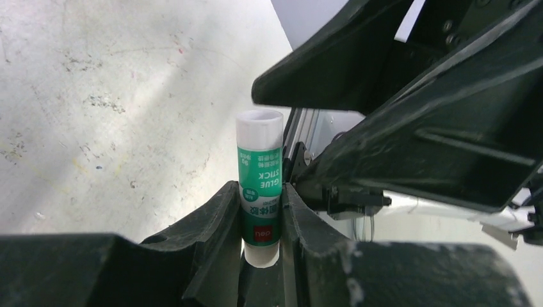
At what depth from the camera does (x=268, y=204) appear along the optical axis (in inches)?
4.74

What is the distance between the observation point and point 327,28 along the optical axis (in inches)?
5.84

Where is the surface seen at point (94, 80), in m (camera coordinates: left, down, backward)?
(0.136, -0.059, -0.213)

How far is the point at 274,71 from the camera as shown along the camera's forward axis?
0.470ft

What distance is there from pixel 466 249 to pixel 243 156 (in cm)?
8.8

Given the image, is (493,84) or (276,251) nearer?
(493,84)

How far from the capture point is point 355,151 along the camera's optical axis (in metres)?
0.09

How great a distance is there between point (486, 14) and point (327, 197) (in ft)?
1.10

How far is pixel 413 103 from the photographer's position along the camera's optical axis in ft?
0.29

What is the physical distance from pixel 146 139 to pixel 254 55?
239mm

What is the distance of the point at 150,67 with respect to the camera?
259 mm

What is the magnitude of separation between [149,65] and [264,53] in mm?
232

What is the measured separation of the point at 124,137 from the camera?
0.23m

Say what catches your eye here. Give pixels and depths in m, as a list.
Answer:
- glue stick (259, 150): 0.110 m

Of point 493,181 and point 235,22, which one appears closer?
point 493,181

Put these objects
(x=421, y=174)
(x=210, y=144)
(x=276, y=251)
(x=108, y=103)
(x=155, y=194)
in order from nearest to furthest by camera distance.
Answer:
1. (x=421, y=174)
2. (x=276, y=251)
3. (x=108, y=103)
4. (x=155, y=194)
5. (x=210, y=144)

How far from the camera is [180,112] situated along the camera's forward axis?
28.6 centimetres

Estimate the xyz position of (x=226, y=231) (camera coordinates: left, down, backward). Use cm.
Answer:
(1.5, 2.6, -9.8)
